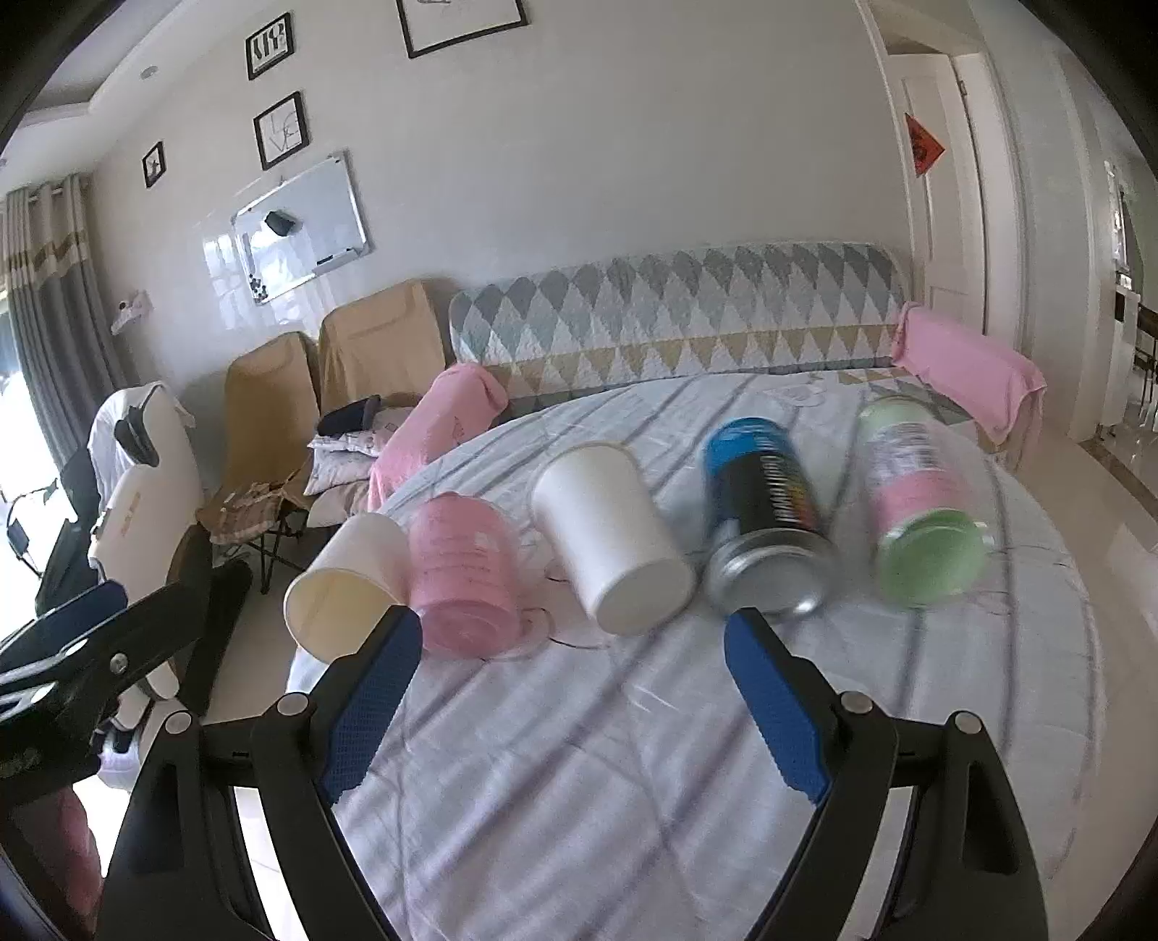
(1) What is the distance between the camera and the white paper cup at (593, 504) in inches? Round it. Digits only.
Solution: 8
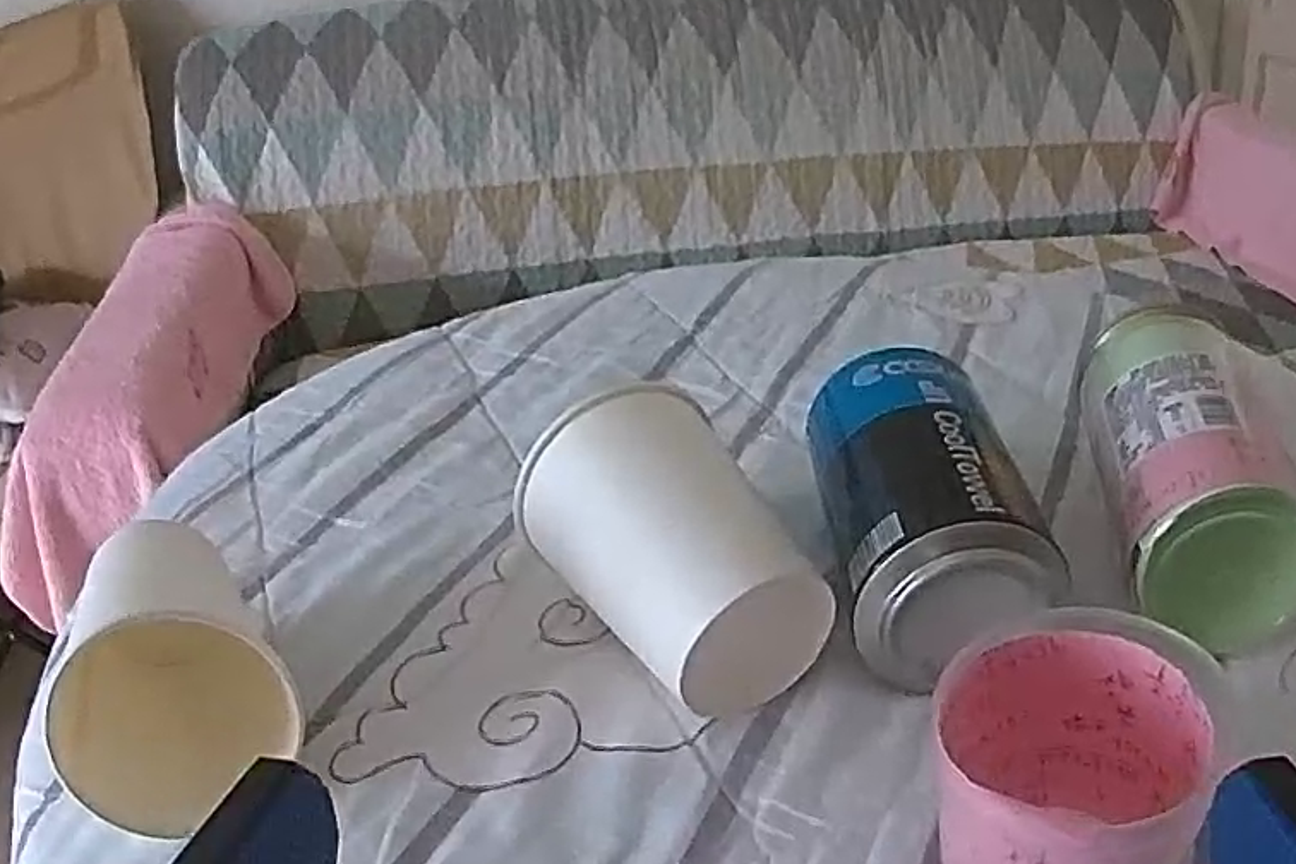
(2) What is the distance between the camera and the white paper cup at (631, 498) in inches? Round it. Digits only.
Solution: 12
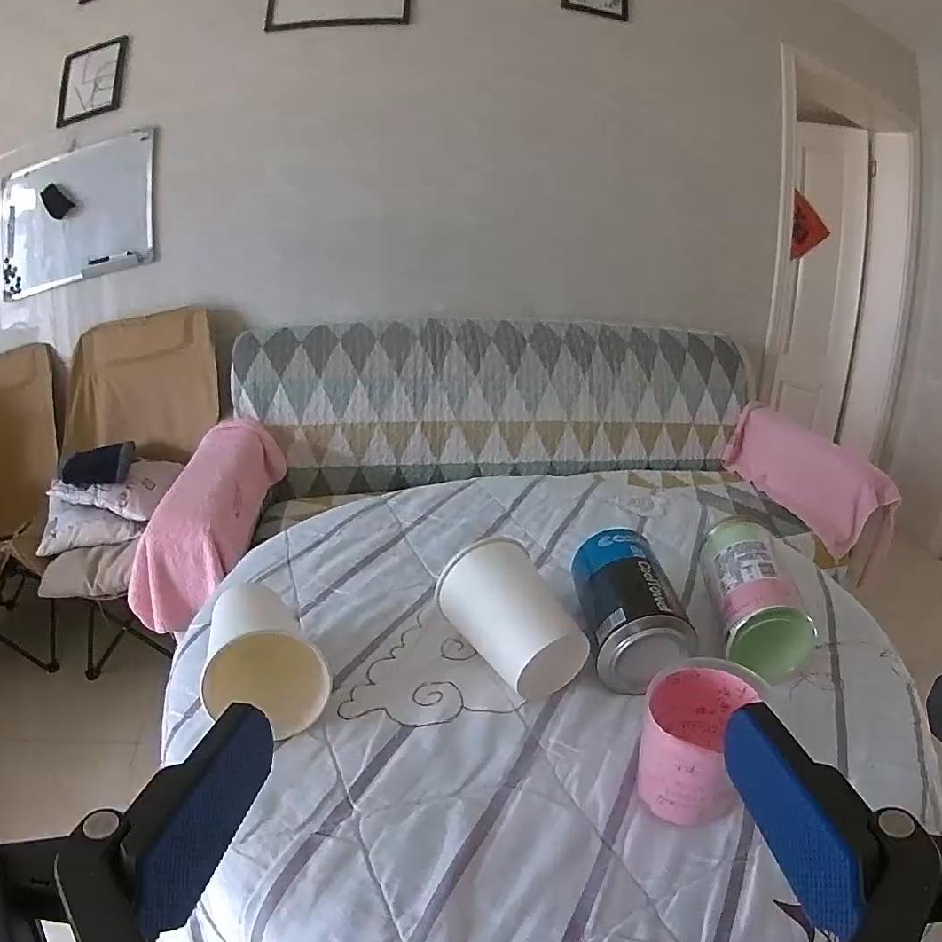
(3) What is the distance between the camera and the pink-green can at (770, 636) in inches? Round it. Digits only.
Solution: 12
